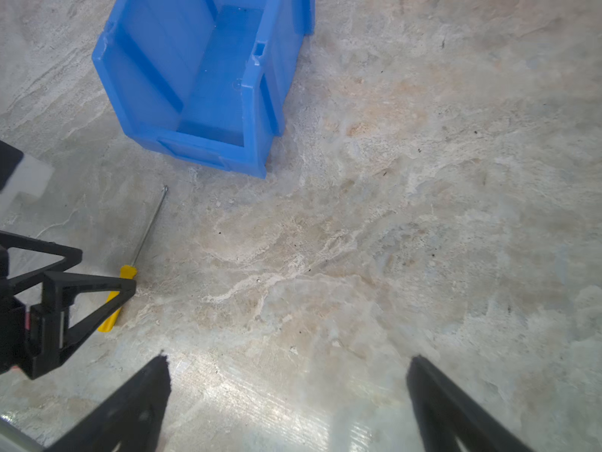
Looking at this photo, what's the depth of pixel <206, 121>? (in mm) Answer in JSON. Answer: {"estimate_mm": 315}
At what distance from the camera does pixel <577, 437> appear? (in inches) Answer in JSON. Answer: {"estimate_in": 8.6}
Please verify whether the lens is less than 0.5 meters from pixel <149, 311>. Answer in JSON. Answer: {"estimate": true}
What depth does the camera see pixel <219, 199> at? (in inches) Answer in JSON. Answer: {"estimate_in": 11.5}
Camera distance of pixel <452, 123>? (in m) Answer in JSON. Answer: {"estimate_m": 0.282}
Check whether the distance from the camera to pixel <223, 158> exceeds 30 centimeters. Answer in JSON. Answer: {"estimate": false}
